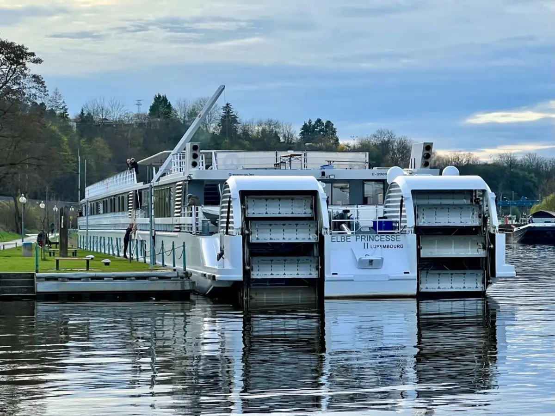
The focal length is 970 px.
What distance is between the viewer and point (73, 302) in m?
29.0

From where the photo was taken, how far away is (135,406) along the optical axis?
44.8 feet

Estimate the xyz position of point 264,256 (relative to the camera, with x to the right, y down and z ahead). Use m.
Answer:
(-0.39, 1.48, 29.58)

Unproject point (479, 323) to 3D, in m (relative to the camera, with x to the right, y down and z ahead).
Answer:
(4.97, 2.85, 23.75)

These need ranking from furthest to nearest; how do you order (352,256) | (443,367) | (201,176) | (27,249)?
1. (27,249)
2. (201,176)
3. (352,256)
4. (443,367)

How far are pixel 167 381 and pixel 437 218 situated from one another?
15982 millimetres

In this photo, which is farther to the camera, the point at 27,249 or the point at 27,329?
the point at 27,249

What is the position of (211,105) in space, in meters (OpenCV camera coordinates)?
(-3.11, -4.81, 45.28)

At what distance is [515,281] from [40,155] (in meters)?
38.4

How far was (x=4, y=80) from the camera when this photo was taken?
214 ft

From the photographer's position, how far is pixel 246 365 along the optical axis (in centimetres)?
1736

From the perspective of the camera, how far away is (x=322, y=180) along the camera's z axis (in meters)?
36.6

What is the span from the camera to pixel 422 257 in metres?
29.2

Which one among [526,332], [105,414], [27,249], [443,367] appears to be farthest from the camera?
[27,249]

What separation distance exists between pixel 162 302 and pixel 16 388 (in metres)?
14.5

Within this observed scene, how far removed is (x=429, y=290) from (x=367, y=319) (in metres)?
5.67

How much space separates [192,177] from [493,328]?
15.9 meters

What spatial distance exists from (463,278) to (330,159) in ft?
33.0

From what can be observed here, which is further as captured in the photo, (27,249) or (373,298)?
(27,249)

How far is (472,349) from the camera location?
1927 cm

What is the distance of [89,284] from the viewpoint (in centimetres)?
2953

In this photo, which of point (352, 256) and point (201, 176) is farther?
point (201, 176)

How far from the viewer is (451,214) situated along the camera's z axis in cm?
3006
